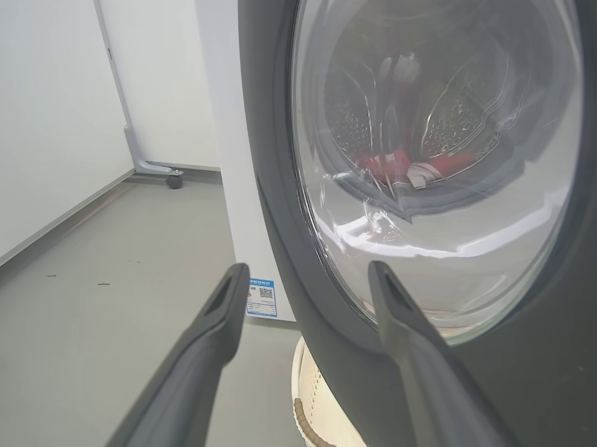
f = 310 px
<question>Which sits further from the lens, point <29, 110> or the blue label at <261, 298>? Use a full sentence.</question>
<answer>In this photo, of the blue label at <261, 298> and point <29, 110>, the more distant one is point <29, 110>.</answer>
<question>Depth check: is point <171, 124> in front of point <272, 395> from the camera's point of view? Write 1 for yes and 0 for no.</question>
<answer>0</answer>
<question>Which one is deeper in the image, point <262, 246> or point <126, 261>? Use a full sentence.</question>
<answer>In terms of distance to the camera, between point <126, 261> and point <262, 246> the larger belongs to point <126, 261>.</answer>
<question>In terms of distance from the camera, by what margin does point <122, 42> exceed point <77, 290>? Answer in a sentence.</question>
<answer>The distance from the camera to point <122, 42> minus the distance to point <77, 290> comes out to 23.1 centimetres.</answer>
